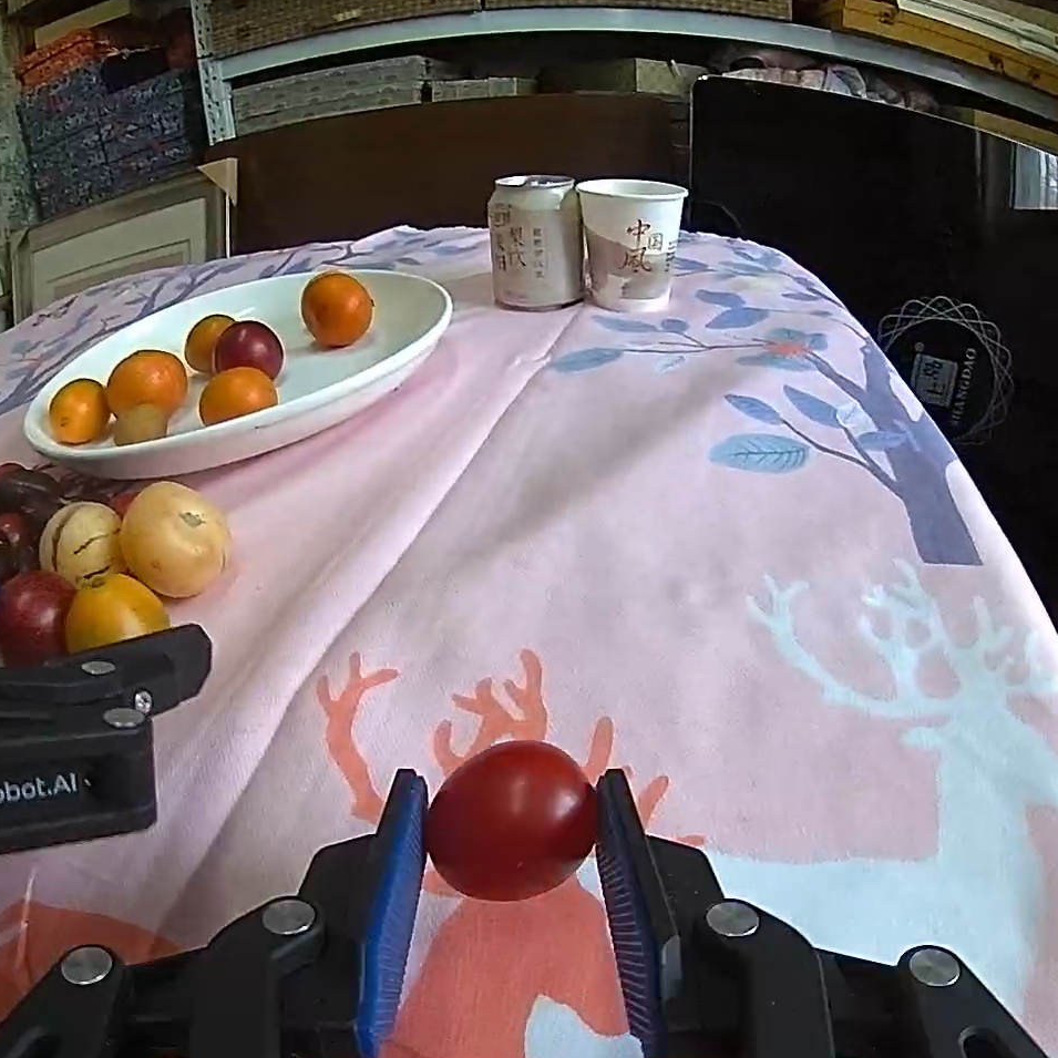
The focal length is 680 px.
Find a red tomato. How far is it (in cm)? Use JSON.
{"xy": [511, 824], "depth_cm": 10.7}
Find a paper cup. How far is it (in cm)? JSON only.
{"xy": [628, 219], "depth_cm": 36.7}
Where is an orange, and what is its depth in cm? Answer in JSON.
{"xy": [332, 305], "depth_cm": 35.9}
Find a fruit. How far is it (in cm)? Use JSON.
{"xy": [173, 535], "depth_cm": 21.7}
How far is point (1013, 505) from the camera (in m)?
1.093
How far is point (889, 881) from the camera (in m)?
0.136
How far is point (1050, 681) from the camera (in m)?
0.161
